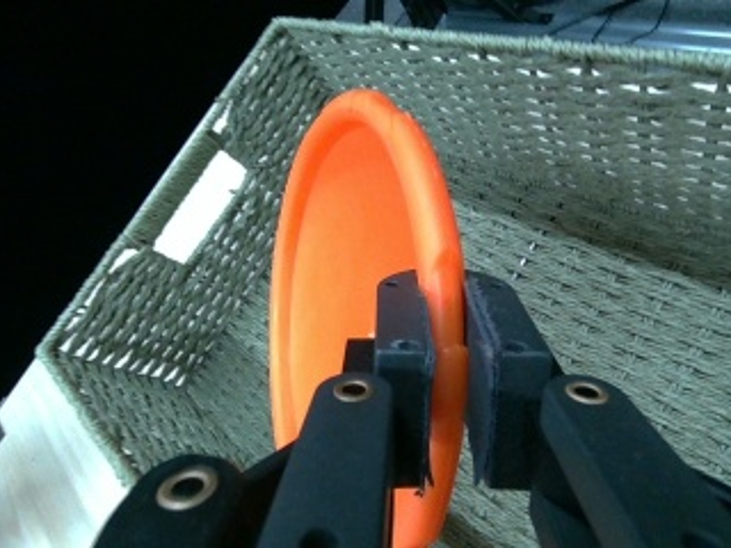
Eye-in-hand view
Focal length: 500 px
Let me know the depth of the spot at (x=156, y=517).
Around 5.1 cm
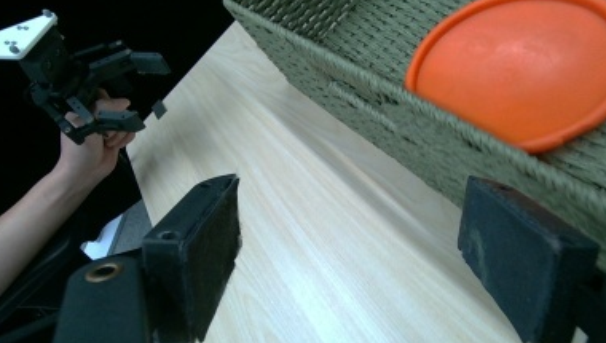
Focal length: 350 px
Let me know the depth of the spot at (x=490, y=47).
Around 26.5 cm
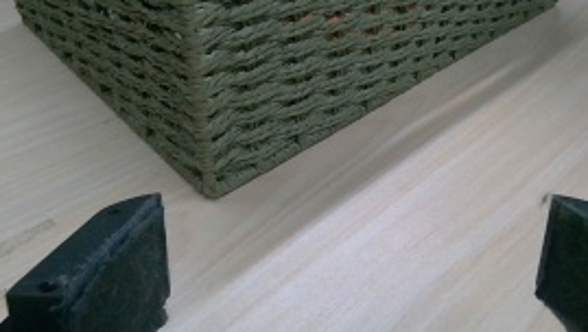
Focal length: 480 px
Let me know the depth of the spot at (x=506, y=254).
Around 21.8 cm
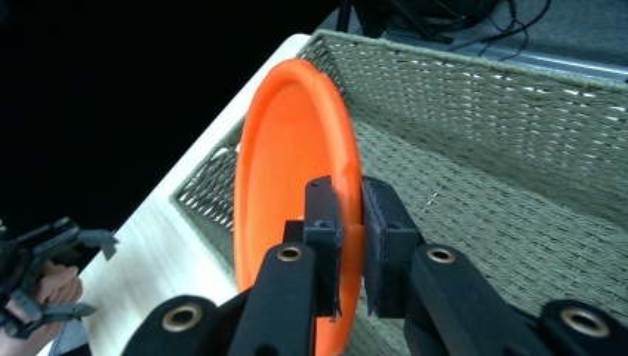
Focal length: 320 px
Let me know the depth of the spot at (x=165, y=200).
Around 54.6 cm
